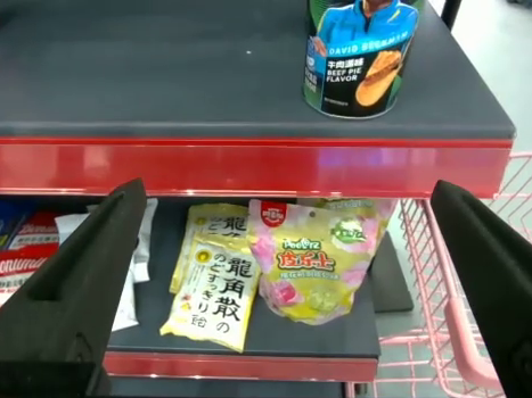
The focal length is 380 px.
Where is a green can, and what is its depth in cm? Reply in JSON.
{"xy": [361, 57], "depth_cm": 21.4}
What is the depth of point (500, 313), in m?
0.087
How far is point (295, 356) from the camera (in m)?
0.563
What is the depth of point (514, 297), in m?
0.082
